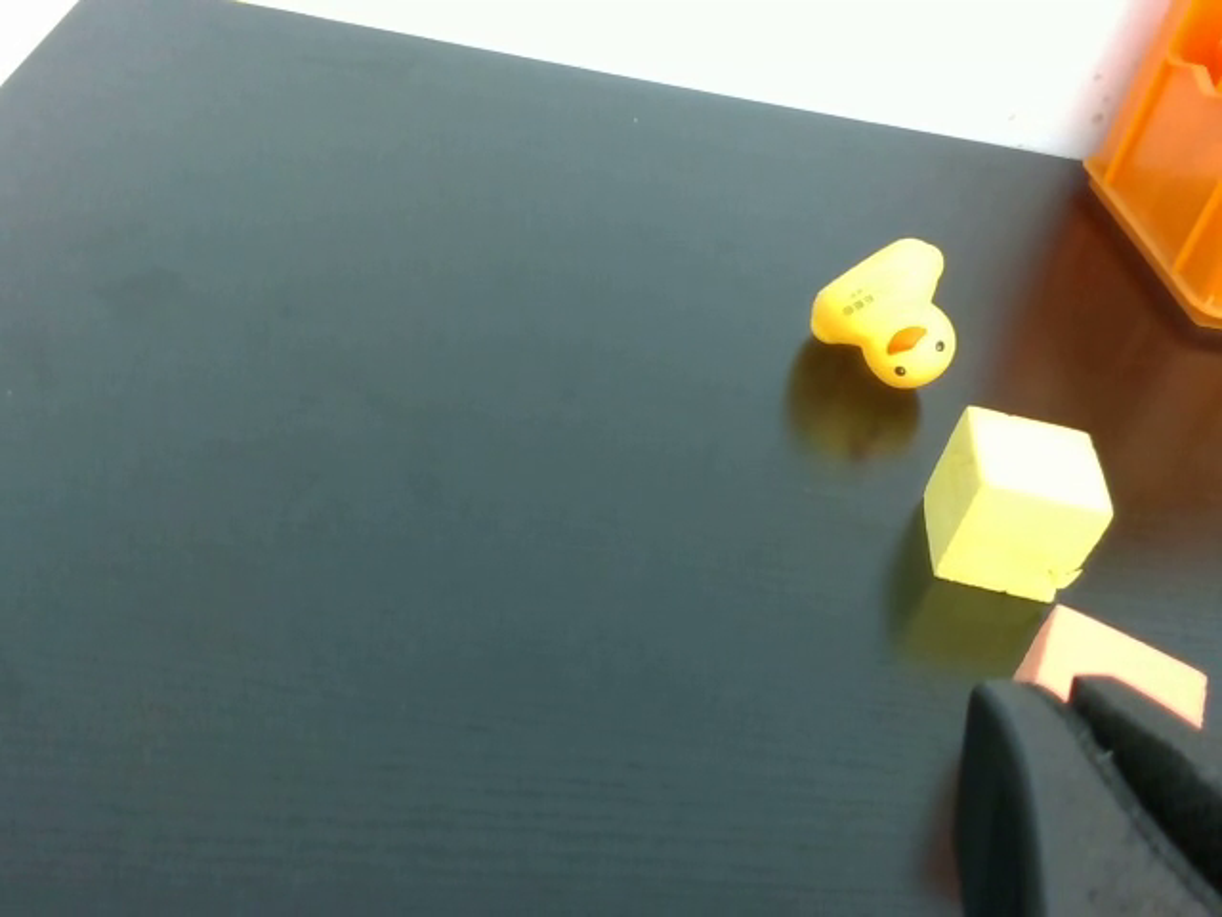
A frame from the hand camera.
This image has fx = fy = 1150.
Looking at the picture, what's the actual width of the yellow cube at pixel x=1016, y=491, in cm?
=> Probably around 5.4 centimeters.
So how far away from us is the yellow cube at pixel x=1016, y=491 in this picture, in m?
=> Its depth is about 0.306 meters.
